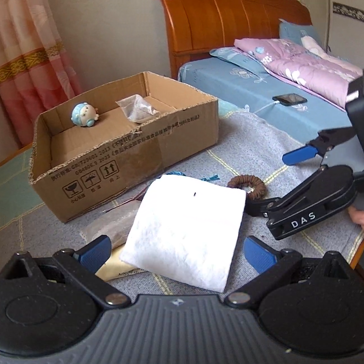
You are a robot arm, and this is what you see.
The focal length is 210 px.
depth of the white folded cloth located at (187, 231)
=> Estimated at 7.2 inches.
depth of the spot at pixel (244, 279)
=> Estimated at 6.7 inches.
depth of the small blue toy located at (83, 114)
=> Estimated at 13.7 inches.
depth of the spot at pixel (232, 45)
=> Estimated at 45.1 inches.
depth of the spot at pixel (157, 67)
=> Estimated at 47.7 inches.
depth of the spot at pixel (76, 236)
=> Estimated at 8.6 inches.
